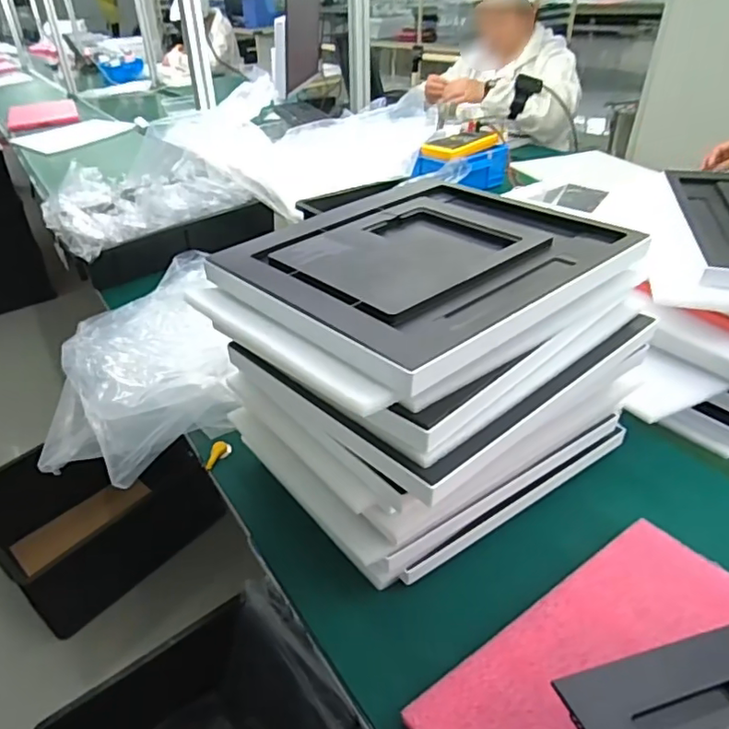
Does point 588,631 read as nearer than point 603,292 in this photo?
Yes

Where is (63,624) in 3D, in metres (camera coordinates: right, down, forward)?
(-0.719, 0.620, 1.219)

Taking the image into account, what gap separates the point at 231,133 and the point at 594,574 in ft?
3.540

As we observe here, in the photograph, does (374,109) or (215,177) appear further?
(374,109)

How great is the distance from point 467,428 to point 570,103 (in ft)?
4.780

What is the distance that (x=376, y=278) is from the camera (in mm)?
451

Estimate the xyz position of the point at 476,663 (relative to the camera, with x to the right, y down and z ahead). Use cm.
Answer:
(8.3, 22.9, 42.5)

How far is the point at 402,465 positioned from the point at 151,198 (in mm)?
958

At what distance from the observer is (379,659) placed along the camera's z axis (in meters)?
0.445

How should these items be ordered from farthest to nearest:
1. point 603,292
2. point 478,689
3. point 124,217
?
point 124,217
point 603,292
point 478,689

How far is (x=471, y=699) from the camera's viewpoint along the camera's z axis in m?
0.402

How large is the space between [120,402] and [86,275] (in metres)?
0.439

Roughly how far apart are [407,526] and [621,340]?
24.2 centimetres

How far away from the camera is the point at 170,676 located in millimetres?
1288

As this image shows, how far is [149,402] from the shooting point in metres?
0.706

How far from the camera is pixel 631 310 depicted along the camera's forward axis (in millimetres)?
551

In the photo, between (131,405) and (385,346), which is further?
(131,405)

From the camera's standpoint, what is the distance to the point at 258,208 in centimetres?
115.1

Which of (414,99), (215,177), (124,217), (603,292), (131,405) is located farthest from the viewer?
(414,99)

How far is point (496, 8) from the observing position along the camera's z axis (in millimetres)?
1670

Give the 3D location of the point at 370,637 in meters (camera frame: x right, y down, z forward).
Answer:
(0.004, 0.232, 0.463)

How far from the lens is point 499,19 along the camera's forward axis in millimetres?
1717

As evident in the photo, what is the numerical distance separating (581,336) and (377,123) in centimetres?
104.5
